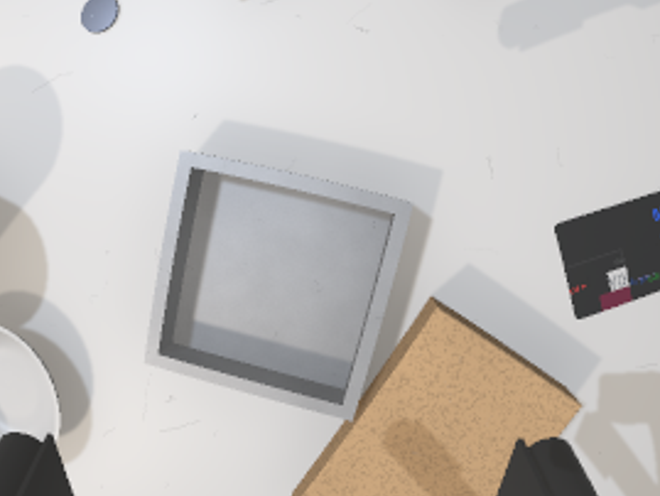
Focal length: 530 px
the tray near column 273, row 281 depth from viewpoint (cm): 28
the coin near column 99, row 13 camera range (cm): 27
point column 133, row 236 z-depth (cm): 28
